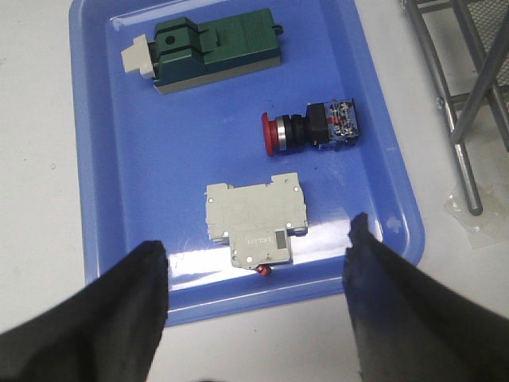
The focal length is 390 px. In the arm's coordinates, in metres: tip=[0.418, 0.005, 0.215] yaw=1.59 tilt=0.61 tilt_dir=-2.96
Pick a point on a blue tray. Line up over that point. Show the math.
Blue tray: at (381, 176)
Spot straight below the gripper: (274, 279)
Error right in the image ≈ 0.083 m
Error up in the image ≈ 0.080 m
Image right, in the arm's axes = (cos(yaw), sin(yaw)) = (cos(1.59), sin(1.59)) = (-0.019, 1.000)
Image up, in the arm's axes = (-sin(yaw), cos(yaw)) = (-1.000, -0.019)
Move = error right × image right + error up × image up = 0.083 × (-0.019, 1.000) + 0.080 × (-1.000, -0.019) = (-0.082, 0.081) m
Goal = tip + move = (0.418, 0.005) + (-0.082, 0.081) = (0.336, 0.086) m
Distance to move = √((-0.082)² + 0.081²) = 0.115 m
Already lined up (within 0.02 m)? 0.115 ≥ 0.02, so no
